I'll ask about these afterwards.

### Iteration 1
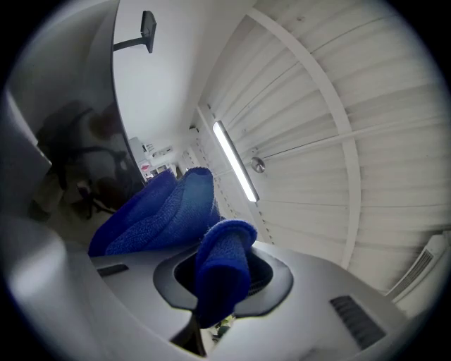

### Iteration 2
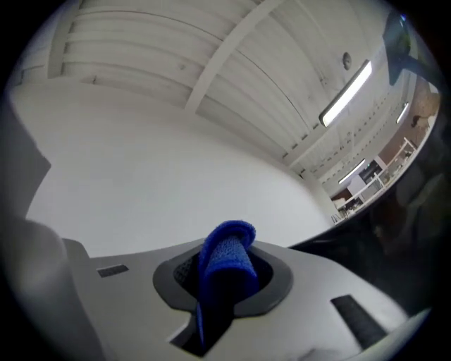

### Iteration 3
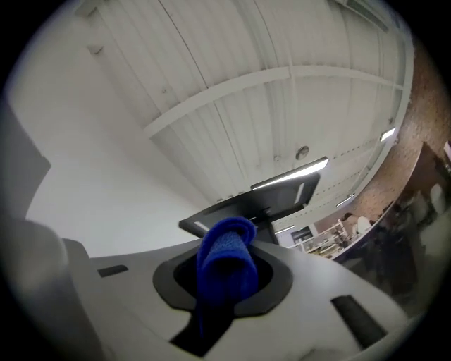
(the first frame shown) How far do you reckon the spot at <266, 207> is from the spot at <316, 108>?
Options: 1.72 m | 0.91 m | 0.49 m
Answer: 1.72 m
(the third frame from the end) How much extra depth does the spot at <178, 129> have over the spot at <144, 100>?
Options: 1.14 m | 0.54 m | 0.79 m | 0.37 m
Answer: 1.14 m
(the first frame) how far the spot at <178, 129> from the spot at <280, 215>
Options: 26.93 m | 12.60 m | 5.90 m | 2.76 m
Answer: 2.76 m
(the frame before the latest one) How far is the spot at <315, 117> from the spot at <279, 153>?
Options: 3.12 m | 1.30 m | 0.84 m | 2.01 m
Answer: 0.84 m
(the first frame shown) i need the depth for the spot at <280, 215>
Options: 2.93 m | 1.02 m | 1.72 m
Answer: 1.72 m
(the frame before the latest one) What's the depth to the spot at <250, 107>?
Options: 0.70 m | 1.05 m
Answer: 1.05 m
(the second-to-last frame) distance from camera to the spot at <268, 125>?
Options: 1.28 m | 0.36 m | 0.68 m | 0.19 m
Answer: 1.28 m
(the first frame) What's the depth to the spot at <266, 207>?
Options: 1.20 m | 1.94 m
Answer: 1.94 m
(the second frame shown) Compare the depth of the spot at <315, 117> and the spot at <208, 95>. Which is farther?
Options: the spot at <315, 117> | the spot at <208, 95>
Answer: the spot at <315, 117>
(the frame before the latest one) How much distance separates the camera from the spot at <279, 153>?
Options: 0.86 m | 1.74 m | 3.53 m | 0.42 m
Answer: 1.74 m
